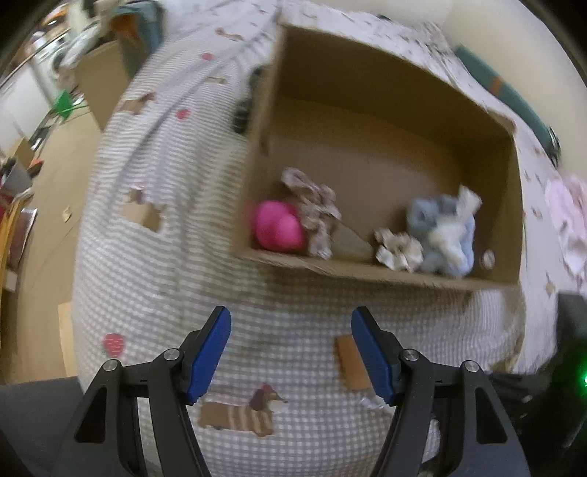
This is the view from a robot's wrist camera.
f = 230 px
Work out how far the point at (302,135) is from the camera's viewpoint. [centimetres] 22cm
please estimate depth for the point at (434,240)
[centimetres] 18cm
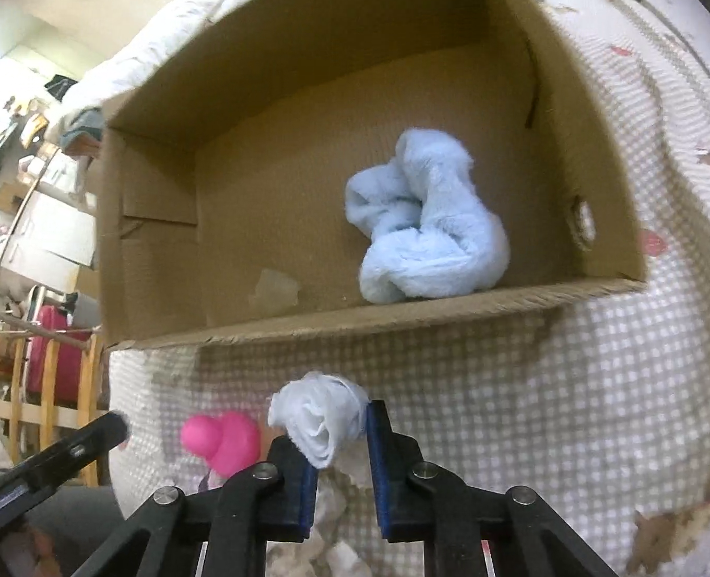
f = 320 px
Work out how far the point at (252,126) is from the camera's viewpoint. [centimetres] 24cm
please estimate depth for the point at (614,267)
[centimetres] 9cm
